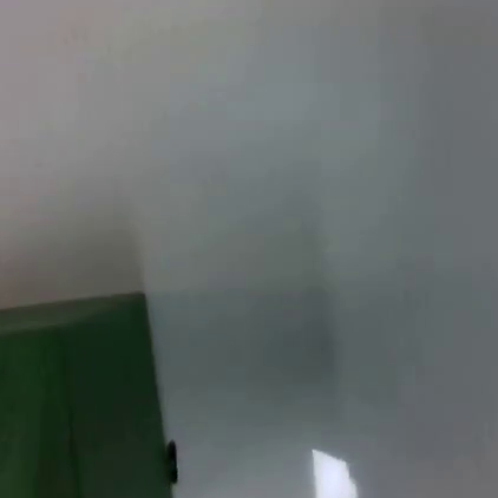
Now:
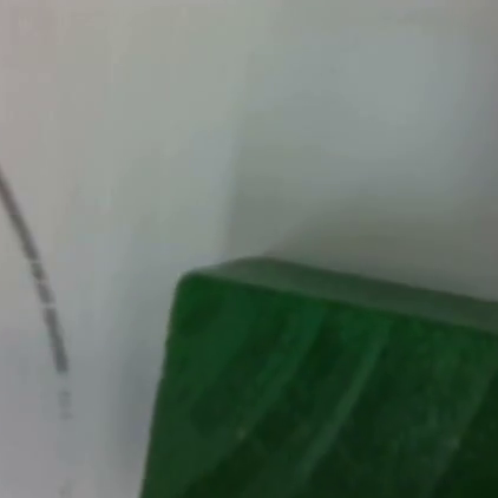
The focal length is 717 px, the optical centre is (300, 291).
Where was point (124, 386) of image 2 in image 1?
out of view
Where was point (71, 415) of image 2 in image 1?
out of view
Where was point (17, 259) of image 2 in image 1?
out of view
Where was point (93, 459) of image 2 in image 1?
out of view
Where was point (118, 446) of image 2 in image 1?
out of view
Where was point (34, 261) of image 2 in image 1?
out of view
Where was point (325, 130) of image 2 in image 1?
out of view
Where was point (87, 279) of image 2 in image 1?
out of view
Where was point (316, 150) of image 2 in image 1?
out of view
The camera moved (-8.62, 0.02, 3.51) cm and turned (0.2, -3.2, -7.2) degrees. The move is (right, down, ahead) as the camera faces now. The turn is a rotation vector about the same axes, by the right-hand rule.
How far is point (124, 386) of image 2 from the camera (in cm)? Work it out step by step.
Match in image 1: out of view, so can't triangulate
Estimated depth ≈ 13.8 cm
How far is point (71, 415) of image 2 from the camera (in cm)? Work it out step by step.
Match in image 1: out of view, so can't triangulate
Estimated depth ≈ 14.0 cm
